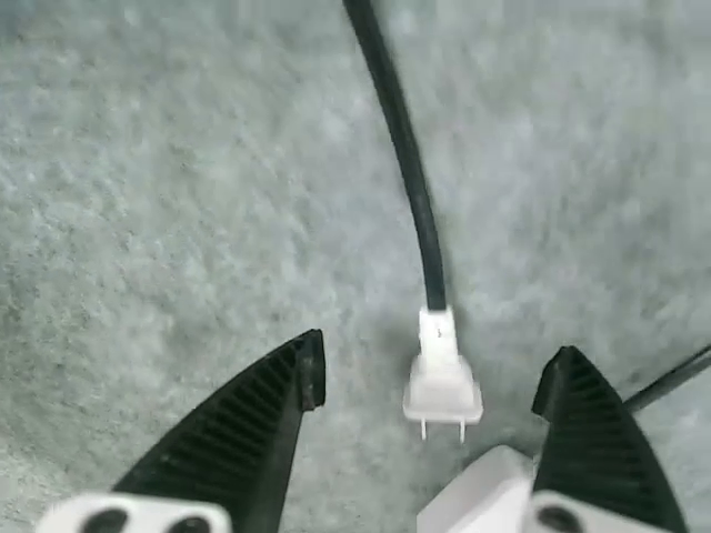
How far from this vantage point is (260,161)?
5.35 inches

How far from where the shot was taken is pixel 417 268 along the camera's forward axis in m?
0.145

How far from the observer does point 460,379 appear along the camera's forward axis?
0.512ft

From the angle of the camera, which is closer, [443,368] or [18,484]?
[443,368]

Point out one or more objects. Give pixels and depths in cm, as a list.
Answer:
- plug (443, 384): 15.8 cm

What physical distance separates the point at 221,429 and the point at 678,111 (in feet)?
0.393

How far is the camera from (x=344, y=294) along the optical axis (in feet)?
0.501

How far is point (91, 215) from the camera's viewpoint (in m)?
0.153

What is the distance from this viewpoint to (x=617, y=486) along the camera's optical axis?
0.082 meters

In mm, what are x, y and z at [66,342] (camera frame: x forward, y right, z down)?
(180, -107, 27)

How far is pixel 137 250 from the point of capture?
15.6 centimetres

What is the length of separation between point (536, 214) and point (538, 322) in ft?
0.113

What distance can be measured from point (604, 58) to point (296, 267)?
96 mm

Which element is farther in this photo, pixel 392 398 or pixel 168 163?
pixel 392 398

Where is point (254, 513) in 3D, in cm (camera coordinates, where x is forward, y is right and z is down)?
(8.1, -1.8, 4.0)

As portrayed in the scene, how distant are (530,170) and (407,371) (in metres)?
0.074

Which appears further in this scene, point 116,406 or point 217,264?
point 116,406

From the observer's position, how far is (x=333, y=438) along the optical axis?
7.20 inches
